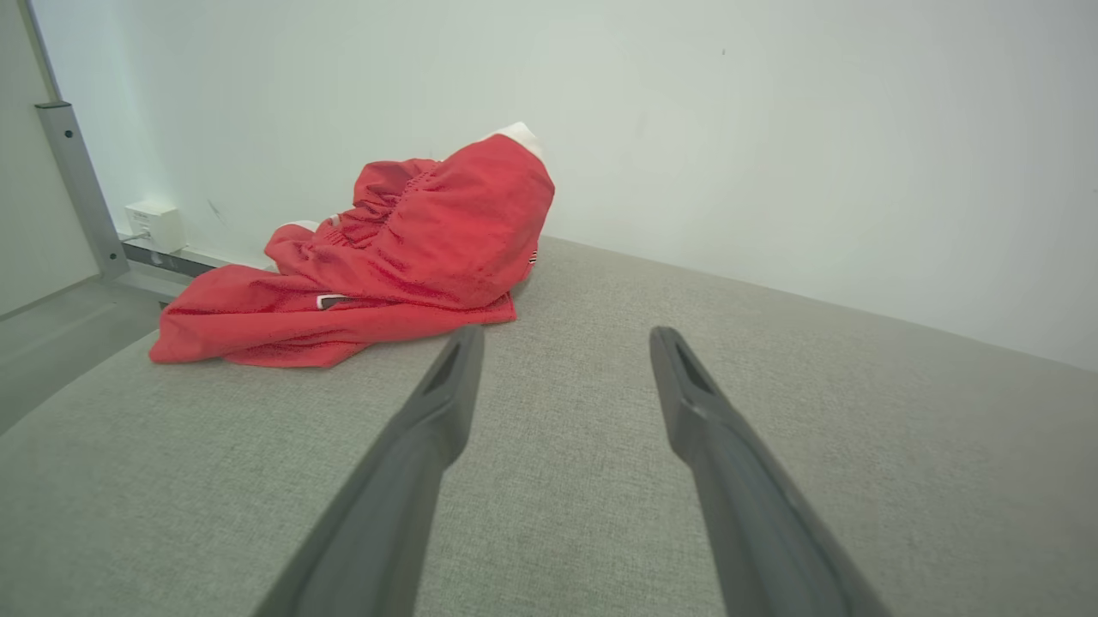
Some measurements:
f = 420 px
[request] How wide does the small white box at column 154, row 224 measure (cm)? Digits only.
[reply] 10.2
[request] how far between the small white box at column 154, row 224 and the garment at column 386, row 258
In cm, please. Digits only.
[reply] 86.2
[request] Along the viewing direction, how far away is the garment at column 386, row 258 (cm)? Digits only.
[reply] 28.6
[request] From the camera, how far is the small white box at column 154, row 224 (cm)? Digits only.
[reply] 79.6
